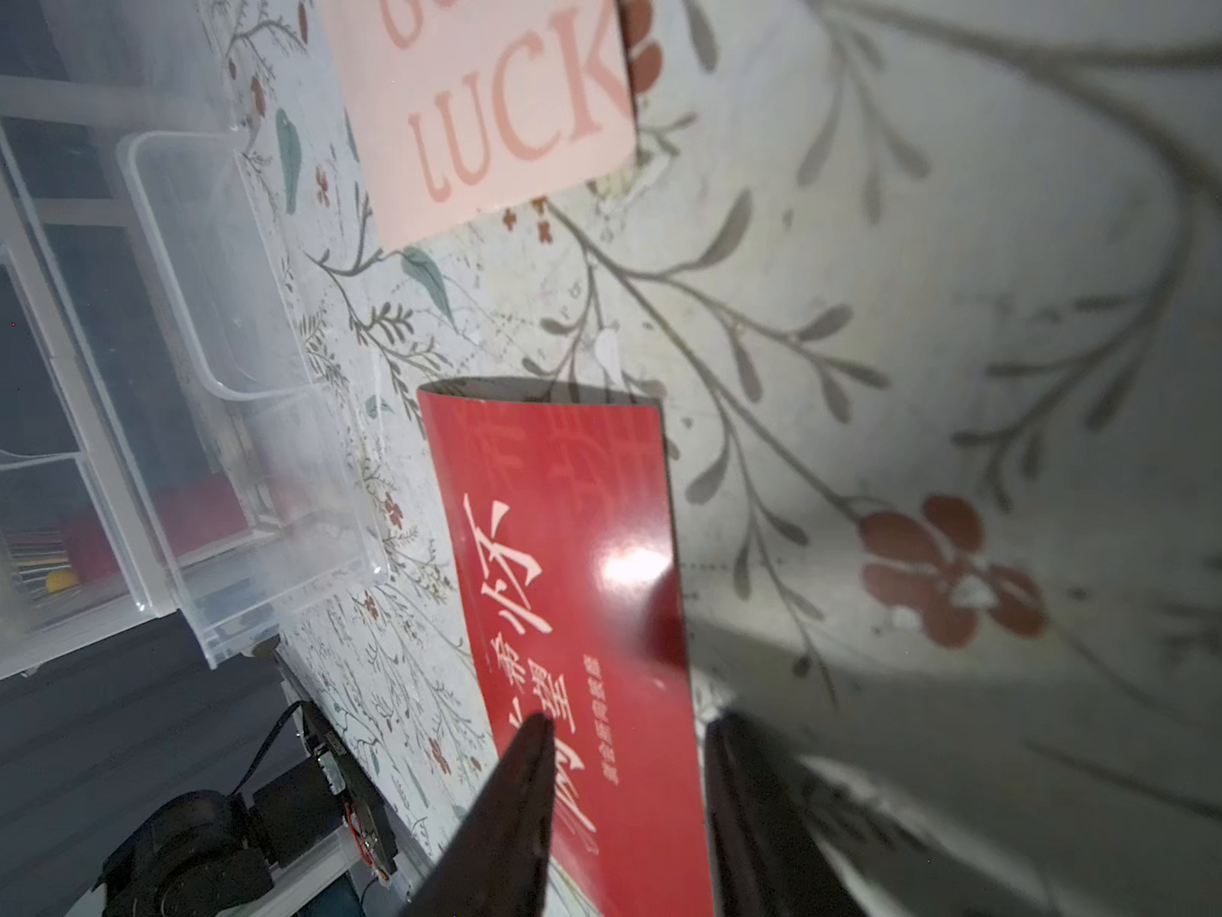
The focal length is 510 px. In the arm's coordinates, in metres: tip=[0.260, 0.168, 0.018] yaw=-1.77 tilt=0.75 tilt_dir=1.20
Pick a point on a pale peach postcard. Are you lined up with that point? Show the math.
Pale peach postcard: pixel (488, 103)
Going straight down, the gripper lands at: (678, 709)
Offset right in the image ≈ -0.045 m
Offset up in the image ≈ 0.104 m
Image right, in the arm's axes = (cos(yaw), sin(yaw)) = (cos(-1.77), sin(-1.77)) = (-0.198, -0.980)
Image up, in the arm's axes = (-sin(yaw), cos(yaw)) = (0.980, -0.198)
Move = offset right · image right + offset up · image up = -0.045 · (-0.198, -0.980) + 0.104 · (0.980, -0.198) = (0.111, 0.024) m
Target = tip + move = (0.260, 0.168) + (0.111, 0.024) = (0.371, 0.192) m
Distance to move = √(0.111² + 0.024²) = 0.114 m
Lined up (within 0.02 m)? 0.114 ≥ 0.02, so no
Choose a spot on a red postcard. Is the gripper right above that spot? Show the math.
Red postcard: pixel (554, 485)
Going straight down, the gripper lands at: (678, 709)
Offset right in the image ≈ -0.034 m
Offset up in the image ≈ 0.036 m
Image right, in the arm's axes = (cos(yaw), sin(yaw)) = (cos(-1.77), sin(-1.77)) = (-0.198, -0.980)
Image up, in the arm's axes = (-sin(yaw), cos(yaw)) = (0.980, -0.198)
Move = offset right · image right + offset up · image up = -0.034 · (-0.198, -0.980) + 0.036 · (0.980, -0.198) = (0.042, 0.026) m
Target = tip + move = (0.260, 0.168) + (0.042, 0.026) = (0.302, 0.194) m
Distance to move = √(0.042² + 0.026²) = 0.049 m
Lined up (within 0.02 m)? 0.049 ≥ 0.02, so no
